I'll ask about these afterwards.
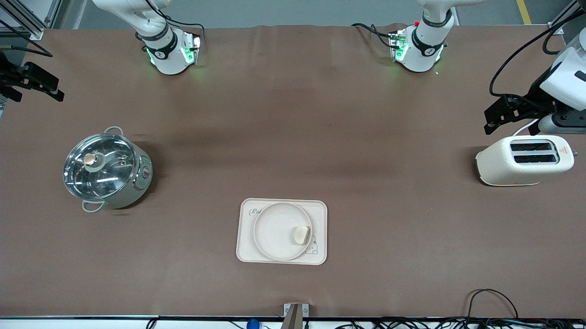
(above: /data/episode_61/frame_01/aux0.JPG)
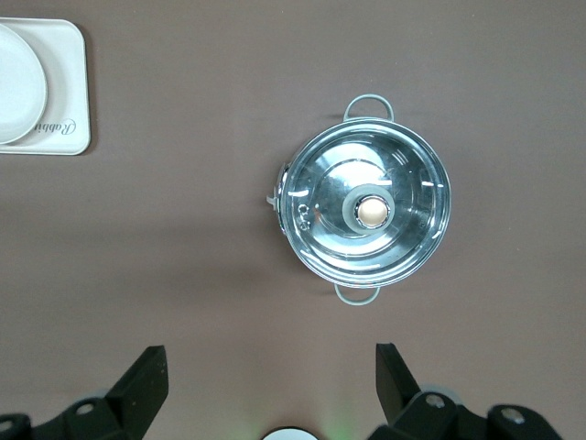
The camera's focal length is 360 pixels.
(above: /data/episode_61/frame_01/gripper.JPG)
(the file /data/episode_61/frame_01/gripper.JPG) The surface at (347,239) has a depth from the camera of 59 centimeters.
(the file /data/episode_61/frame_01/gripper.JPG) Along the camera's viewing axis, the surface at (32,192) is 64 centimeters out.
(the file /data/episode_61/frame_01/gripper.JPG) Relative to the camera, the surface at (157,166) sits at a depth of 63 centimeters.
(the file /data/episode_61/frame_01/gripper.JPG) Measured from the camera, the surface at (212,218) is 64 centimeters away.
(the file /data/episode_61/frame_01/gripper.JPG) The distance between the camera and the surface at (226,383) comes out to 69 centimeters.
